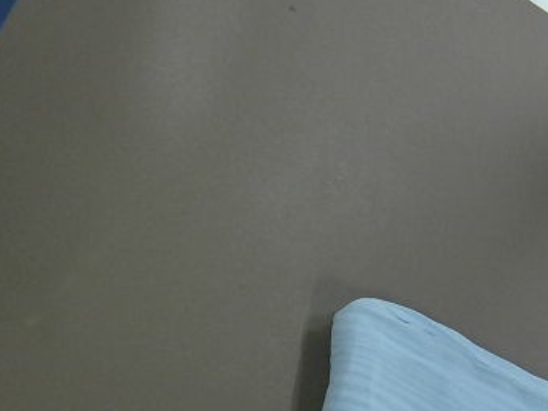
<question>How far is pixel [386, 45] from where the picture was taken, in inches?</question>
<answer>16.4 in</answer>
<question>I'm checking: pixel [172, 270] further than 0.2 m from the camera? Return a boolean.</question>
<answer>true</answer>
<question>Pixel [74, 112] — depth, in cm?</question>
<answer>30.8 cm</answer>
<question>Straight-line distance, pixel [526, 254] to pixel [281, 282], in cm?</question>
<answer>16.0 cm</answer>
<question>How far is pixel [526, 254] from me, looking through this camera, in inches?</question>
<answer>16.3 in</answer>
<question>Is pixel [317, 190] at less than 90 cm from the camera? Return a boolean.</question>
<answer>true</answer>
